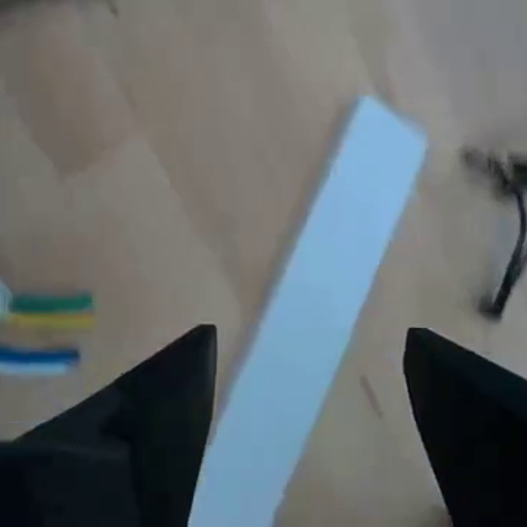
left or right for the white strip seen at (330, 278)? Right
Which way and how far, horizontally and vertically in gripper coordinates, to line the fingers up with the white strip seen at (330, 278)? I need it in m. Right: 0.02 metres, down: 0.04 metres
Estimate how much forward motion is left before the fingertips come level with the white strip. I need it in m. 0.14 metres
